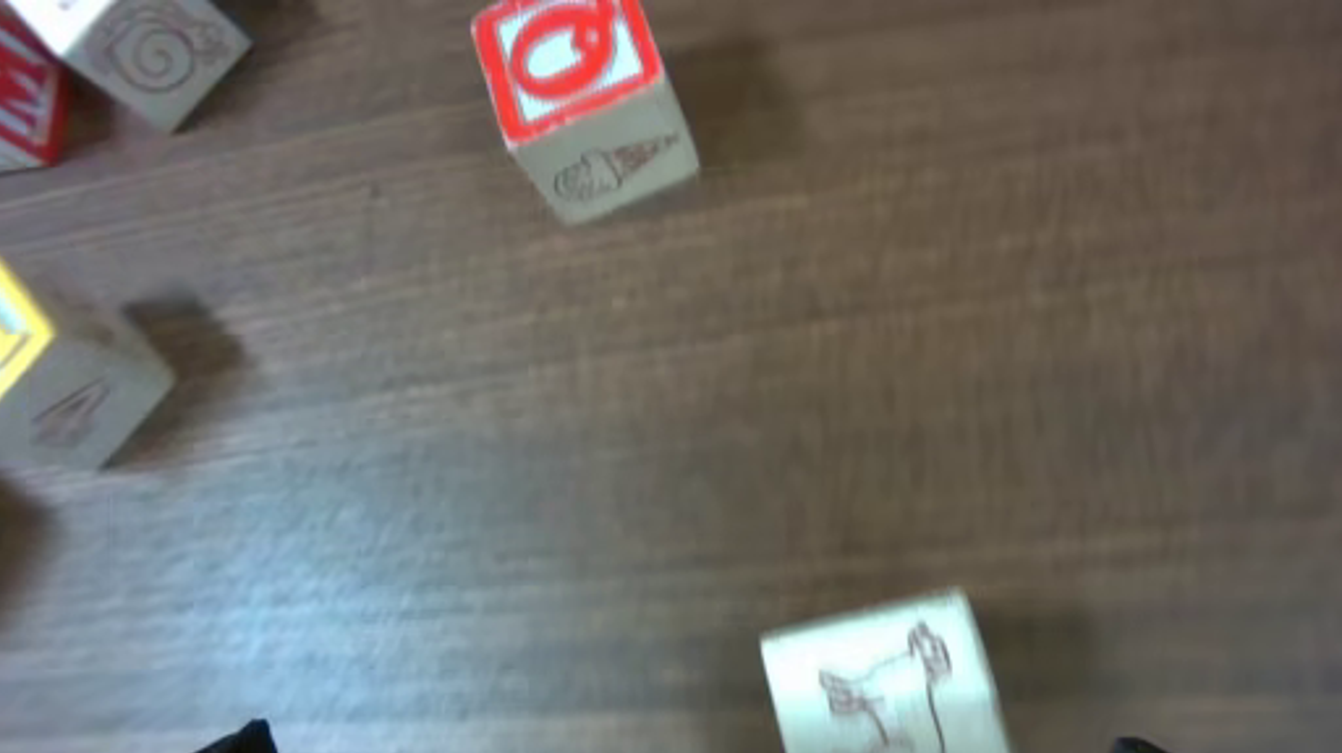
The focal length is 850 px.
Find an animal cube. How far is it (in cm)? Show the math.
Position in the image: (595, 129)
Opposite edges: (500, 128), (664, 65)
Apparent span = √((664 - 500)² + (128 - 65)²) = 176 px
Actual span ≈ 3.0 cm
Distance = focal length × actual span / apparent span = 850 × 3.0 / 176 = 14.5 cm
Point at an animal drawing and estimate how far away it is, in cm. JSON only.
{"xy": [885, 696], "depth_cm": 11.5}
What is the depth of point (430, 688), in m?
0.162
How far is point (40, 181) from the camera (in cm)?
21.2
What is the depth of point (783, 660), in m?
0.120
